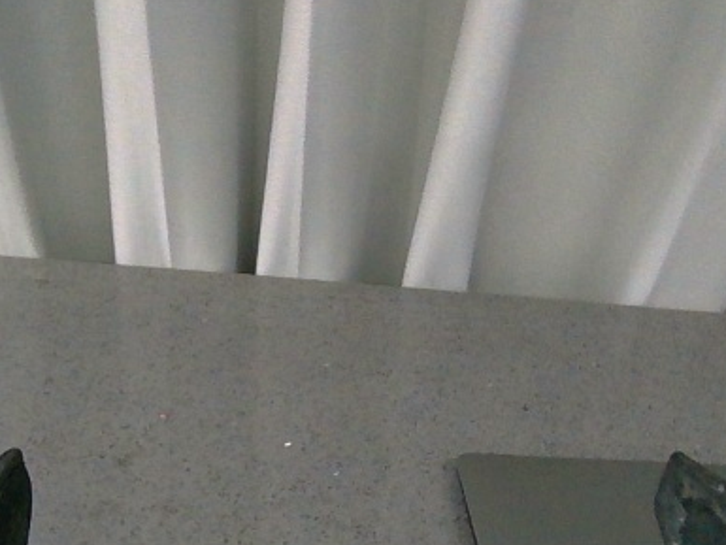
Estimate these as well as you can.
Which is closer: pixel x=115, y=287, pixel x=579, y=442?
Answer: Pixel x=579, y=442.
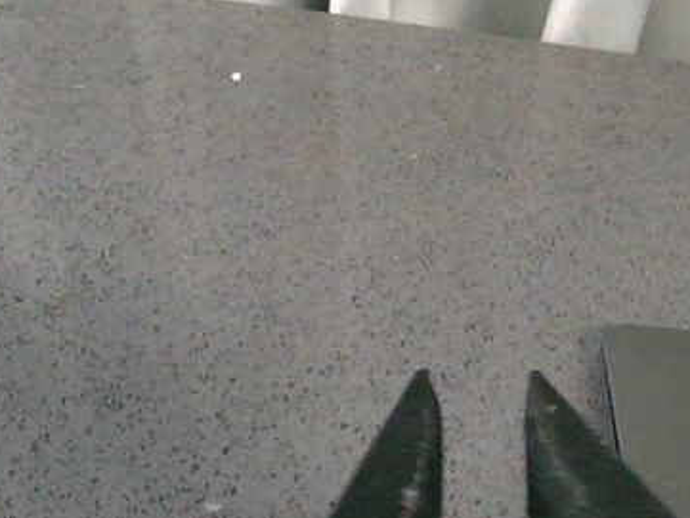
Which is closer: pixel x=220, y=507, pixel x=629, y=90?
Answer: Pixel x=220, y=507.
